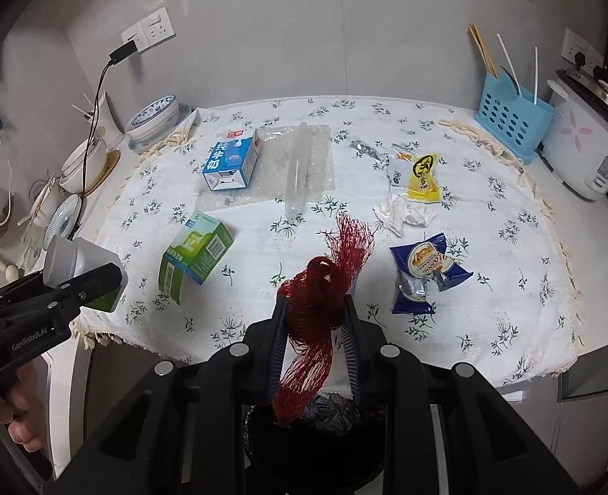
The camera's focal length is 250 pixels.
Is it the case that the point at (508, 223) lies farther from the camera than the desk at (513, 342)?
Yes.
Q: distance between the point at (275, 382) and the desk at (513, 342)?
289 millimeters.
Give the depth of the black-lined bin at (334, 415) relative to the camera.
569 millimeters.
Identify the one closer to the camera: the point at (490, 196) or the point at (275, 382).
The point at (275, 382).
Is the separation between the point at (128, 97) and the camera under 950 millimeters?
Yes.
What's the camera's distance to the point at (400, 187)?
320 millimeters.
